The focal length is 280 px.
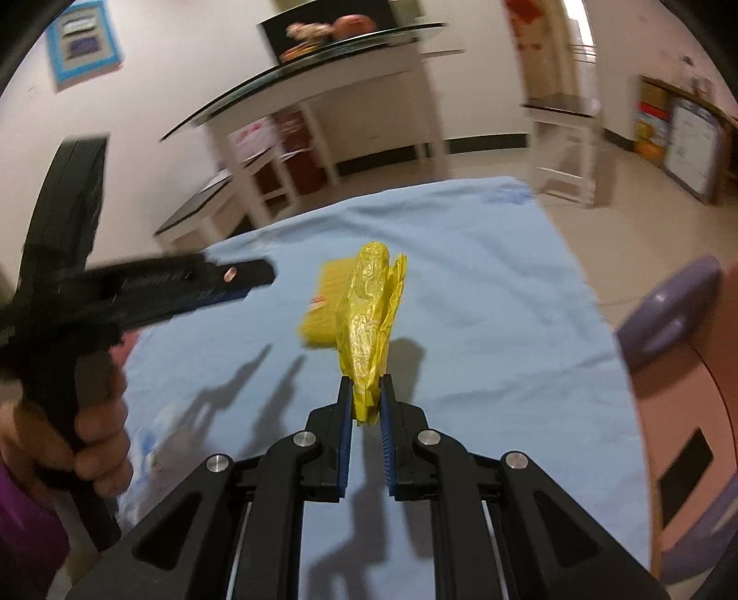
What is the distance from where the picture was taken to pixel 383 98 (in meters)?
1.410

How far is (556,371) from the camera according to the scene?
133 millimetres

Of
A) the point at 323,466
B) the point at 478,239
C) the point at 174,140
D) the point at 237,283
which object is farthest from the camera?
the point at 174,140

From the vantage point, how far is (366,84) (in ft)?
4.409

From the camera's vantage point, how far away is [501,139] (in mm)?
1537

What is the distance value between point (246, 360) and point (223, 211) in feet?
5.178

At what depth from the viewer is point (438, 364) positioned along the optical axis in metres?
0.166

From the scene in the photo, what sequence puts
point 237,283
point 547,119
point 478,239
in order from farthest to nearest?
point 547,119 → point 478,239 → point 237,283

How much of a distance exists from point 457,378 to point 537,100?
1.416 meters

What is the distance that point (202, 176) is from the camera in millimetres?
1257

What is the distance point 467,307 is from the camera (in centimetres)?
18.8

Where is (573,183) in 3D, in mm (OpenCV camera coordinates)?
(909, -570, 907)

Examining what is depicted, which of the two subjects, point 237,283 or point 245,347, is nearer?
point 237,283

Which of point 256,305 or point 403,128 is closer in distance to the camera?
point 256,305

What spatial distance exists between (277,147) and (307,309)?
170.1 centimetres

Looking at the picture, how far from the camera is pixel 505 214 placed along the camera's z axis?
0.777ft

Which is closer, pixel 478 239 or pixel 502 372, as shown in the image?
pixel 502 372

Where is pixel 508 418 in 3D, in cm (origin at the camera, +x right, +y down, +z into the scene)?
(7.4, 5.5, 12.9)

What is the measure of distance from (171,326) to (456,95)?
193.9 centimetres

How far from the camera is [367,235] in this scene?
0.285 metres

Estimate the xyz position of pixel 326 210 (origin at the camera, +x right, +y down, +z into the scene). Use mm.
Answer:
(-48, -123, 325)

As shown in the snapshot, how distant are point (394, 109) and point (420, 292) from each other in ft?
5.901

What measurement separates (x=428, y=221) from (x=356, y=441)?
8.27 inches
